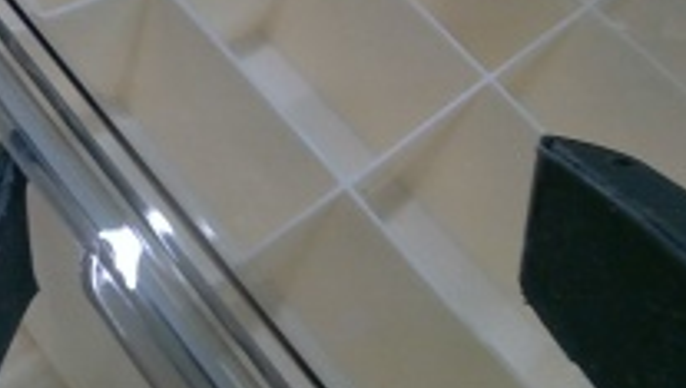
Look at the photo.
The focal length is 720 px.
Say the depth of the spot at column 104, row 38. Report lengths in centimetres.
15.3
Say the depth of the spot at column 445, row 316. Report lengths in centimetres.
14.5
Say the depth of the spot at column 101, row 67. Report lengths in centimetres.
16.2
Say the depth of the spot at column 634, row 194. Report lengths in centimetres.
8.7
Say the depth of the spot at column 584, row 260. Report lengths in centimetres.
9.2
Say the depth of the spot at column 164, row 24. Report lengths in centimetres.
15.5
